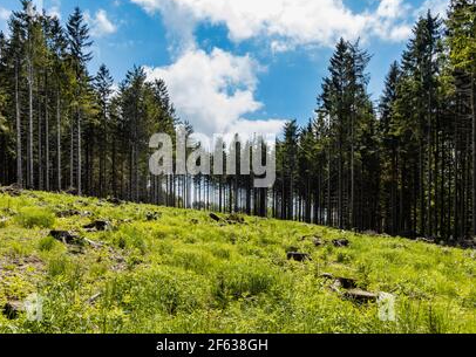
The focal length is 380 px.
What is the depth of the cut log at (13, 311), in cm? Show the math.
Opposite edges: (2, 310), (23, 310)
Physical span ≈ 26.3 cm
Span in pixels = 23 - 2 = 21 px
Depth = focal length * physical span / span in pixels = 380 * 26.3 / 21 = 475.9 cm
